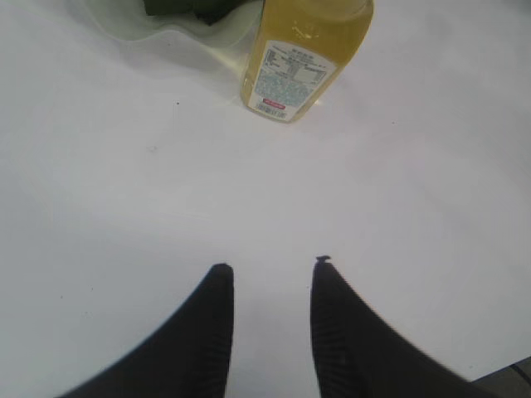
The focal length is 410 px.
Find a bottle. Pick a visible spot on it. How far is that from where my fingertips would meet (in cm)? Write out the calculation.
Where the fingertips would meet: at (273, 293), depth ≈ 12.0 cm
Bottle: at (309, 39), depth ≈ 22.1 cm
Forward = object depth - fingertip depth = 22.1 - 12.0 = 10.1 cm
Right of the fingertips ≈ 2.1 cm
Down from the fingertips ≈ -11.1 cm
Total distance = √(forward² + right² + down²) = √(10.1² + 2.1² + (-11.1)²) = 15.2 cm
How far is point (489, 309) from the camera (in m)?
0.364
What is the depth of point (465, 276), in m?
0.363
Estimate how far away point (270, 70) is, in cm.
26.3
